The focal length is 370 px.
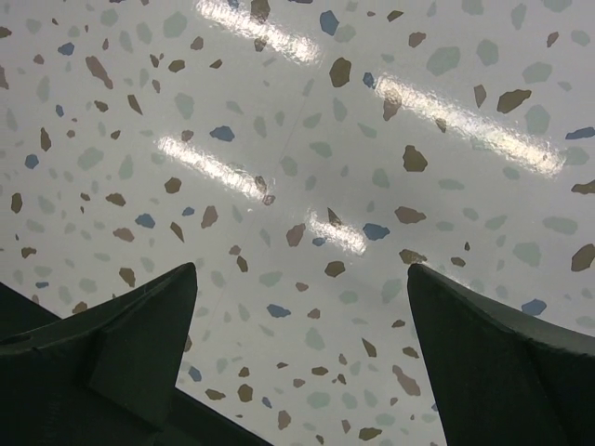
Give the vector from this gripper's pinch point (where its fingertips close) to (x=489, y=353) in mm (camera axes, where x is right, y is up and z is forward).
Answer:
(44, -11, -65)

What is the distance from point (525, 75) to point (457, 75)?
0.04 meters

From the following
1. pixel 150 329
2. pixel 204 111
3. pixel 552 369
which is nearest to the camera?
pixel 552 369

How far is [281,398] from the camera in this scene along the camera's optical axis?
31.7 cm

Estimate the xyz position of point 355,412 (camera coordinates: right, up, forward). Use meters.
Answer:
(0.042, -0.153, 0.303)

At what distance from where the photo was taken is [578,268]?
0.789 ft

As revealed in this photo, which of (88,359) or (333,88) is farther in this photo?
(333,88)

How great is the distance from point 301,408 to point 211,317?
0.11 m

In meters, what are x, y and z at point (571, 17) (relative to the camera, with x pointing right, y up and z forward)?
(0.156, 0.124, 0.212)

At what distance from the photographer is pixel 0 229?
0.35 m

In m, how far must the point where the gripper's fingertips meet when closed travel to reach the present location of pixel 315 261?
0.13

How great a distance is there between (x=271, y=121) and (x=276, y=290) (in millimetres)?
131

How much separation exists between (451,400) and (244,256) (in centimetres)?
21.1

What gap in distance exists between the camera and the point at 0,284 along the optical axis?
0.36 m

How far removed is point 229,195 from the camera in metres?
0.29

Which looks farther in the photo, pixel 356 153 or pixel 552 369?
pixel 356 153

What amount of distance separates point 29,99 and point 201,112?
161mm

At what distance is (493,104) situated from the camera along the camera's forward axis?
23.1 cm

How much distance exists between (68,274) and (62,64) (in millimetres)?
185

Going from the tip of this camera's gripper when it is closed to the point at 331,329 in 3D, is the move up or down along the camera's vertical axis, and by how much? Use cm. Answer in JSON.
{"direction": "down", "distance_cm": 6.2}

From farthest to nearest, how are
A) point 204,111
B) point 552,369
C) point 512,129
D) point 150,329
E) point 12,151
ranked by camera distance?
point 12,151
point 204,111
point 512,129
point 150,329
point 552,369

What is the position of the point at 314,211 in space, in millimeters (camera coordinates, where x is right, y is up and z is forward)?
(7, 13, 273)

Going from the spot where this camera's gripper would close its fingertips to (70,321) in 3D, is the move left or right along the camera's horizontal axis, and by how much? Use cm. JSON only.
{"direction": "left", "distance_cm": 5.4}

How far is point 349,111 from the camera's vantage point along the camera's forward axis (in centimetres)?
25.2

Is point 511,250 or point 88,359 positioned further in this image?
point 511,250

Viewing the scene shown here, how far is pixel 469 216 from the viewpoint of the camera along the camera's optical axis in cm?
24.9

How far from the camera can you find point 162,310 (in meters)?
0.11
